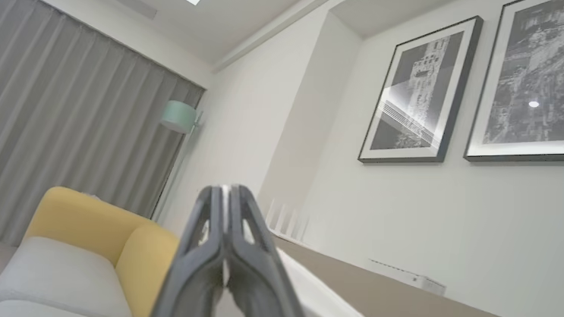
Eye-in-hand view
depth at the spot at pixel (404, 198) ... 59.0 inches
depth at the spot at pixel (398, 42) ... 77.2 inches
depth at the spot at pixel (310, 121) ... 80.3 inches
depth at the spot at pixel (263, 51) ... 108.1 inches
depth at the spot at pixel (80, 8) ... 123.5 inches
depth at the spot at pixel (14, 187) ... 111.5 inches
